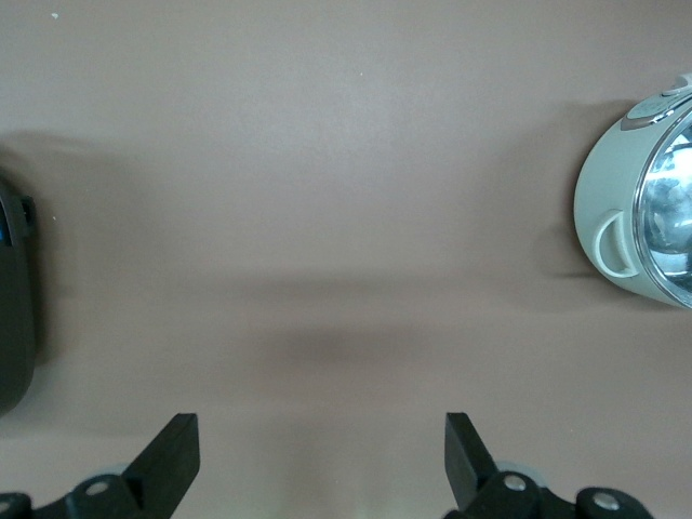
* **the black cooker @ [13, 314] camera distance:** 20 inches
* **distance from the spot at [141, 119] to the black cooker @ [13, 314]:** 11 inches
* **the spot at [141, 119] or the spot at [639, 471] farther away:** the spot at [639, 471]
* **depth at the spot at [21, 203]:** 20 inches
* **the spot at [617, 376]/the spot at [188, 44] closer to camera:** the spot at [188, 44]
